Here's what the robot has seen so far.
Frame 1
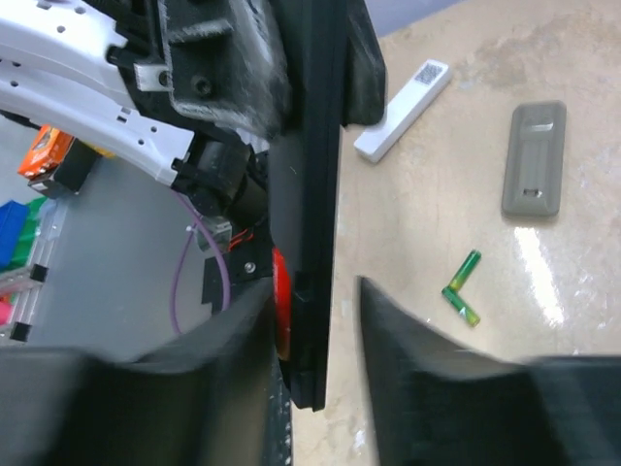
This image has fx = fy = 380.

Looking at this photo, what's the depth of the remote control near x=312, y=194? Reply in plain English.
From the lens, the remote control near x=312, y=194 is about 87 millimeters away.
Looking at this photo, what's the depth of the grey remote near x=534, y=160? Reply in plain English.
In this image, the depth of the grey remote near x=534, y=160 is roughly 366 millimeters.
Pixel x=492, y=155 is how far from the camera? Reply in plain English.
Pixel x=492, y=155 appears at a camera distance of 411 millimeters.
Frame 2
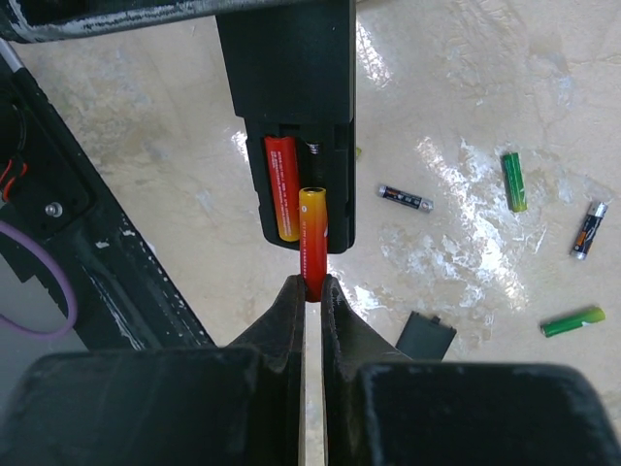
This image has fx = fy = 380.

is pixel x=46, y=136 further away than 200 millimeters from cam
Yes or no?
Yes.
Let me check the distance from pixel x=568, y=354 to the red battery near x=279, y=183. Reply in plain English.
From pixel x=568, y=354 to the red battery near x=279, y=183 it is 289 millimeters.
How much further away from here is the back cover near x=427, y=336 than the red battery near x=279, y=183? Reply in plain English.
Compared with the red battery near x=279, y=183, the back cover near x=427, y=336 is farther from the lens by 175 millimeters.
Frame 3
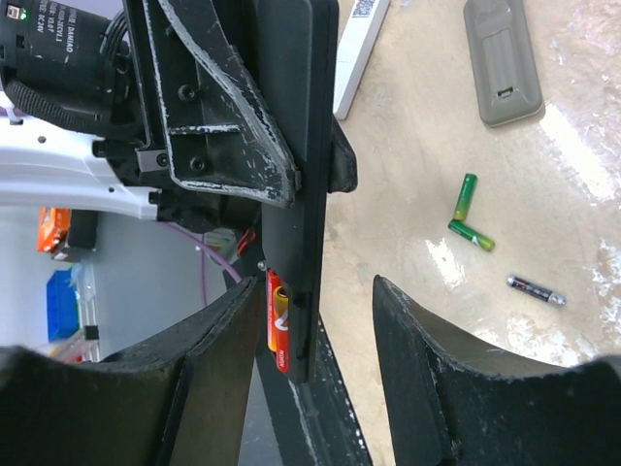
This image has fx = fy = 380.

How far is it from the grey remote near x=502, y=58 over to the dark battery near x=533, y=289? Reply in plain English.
A string stretched from the grey remote near x=502, y=58 to the dark battery near x=533, y=289 would measure 199 millimeters.
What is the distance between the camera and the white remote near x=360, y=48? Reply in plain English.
The image puts the white remote near x=360, y=48 at a depth of 427 millimeters.
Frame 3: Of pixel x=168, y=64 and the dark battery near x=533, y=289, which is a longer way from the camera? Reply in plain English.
Seen from the camera, of pixel x=168, y=64 and the dark battery near x=533, y=289 the further one is the dark battery near x=533, y=289.
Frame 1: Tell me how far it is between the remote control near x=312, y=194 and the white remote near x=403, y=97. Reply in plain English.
Measured in 3D, the distance from the remote control near x=312, y=194 to the white remote near x=403, y=97 is 434 millimeters.
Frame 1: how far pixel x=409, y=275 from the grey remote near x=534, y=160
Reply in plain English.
Going straight from pixel x=409, y=275 to the grey remote near x=534, y=160 covers 164 millimeters.
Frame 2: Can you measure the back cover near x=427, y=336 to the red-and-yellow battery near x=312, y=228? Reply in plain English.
The vector from the back cover near x=427, y=336 to the red-and-yellow battery near x=312, y=228 has a length of 214 millimeters.
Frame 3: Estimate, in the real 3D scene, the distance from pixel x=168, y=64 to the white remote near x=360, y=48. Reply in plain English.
The segment joining pixel x=168, y=64 and the white remote near x=360, y=48 has a length of 328 millimeters.
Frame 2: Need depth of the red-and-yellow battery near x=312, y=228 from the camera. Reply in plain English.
As far as I can tell, the red-and-yellow battery near x=312, y=228 is 131 millimeters from the camera.
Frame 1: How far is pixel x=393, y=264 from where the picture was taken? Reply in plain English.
As far as I can tell, pixel x=393, y=264 is 411 millimeters from the camera.
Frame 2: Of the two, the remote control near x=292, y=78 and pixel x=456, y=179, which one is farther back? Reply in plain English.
For the remote control near x=292, y=78 versus pixel x=456, y=179, the deeper object is pixel x=456, y=179.
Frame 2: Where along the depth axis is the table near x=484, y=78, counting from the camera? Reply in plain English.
The table near x=484, y=78 lies at roughly 275 millimeters from the camera.
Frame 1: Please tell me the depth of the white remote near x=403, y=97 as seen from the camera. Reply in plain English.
The white remote near x=403, y=97 is at a depth of 473 millimeters.
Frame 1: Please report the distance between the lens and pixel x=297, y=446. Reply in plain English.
The distance between the lens and pixel x=297, y=446 is 377 millimeters.
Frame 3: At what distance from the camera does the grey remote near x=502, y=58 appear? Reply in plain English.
The grey remote near x=502, y=58 has a depth from the camera of 328 millimeters.
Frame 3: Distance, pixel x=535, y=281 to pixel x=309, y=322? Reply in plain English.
The Euclidean distance from pixel x=535, y=281 to pixel x=309, y=322 measures 245 millimeters.
